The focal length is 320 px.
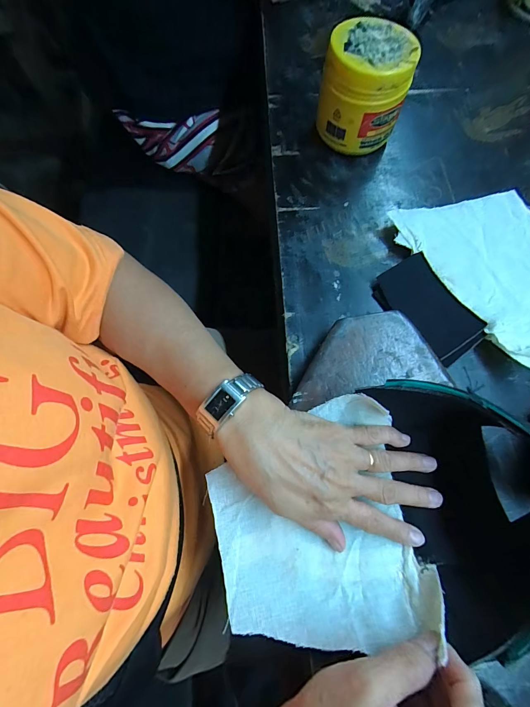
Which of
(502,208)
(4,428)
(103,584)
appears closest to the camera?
(4,428)

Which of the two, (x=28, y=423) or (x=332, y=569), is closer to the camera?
(x=28, y=423)

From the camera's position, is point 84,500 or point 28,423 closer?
point 28,423

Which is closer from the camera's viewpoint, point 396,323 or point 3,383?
point 3,383

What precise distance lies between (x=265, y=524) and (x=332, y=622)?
8.3 centimetres

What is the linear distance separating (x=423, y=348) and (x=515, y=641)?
0.217 metres

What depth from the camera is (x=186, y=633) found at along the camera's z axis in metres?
0.367

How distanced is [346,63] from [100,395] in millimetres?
375

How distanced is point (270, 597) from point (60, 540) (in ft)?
0.528

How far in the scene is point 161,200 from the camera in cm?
66.0

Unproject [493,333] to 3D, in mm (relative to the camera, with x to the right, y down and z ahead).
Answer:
(223, -20, 317)

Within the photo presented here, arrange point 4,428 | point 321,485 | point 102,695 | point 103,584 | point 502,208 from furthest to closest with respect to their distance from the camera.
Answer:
point 502,208
point 102,695
point 321,485
point 103,584
point 4,428

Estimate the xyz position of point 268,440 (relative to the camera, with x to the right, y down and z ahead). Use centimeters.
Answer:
(0.2, 6.2, 23.2)

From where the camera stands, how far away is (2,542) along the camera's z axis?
158mm

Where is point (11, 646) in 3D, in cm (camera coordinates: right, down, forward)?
(-11.8, 13.6, 15.0)

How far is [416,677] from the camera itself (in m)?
0.204

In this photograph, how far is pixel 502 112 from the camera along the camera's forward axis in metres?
0.409

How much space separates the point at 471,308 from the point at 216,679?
55.1cm

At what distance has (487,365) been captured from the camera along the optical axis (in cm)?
33.0

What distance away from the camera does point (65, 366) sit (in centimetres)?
20.6

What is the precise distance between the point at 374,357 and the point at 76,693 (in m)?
0.309

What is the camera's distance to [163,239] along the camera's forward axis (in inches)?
26.76

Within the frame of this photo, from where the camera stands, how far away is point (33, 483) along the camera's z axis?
0.544ft
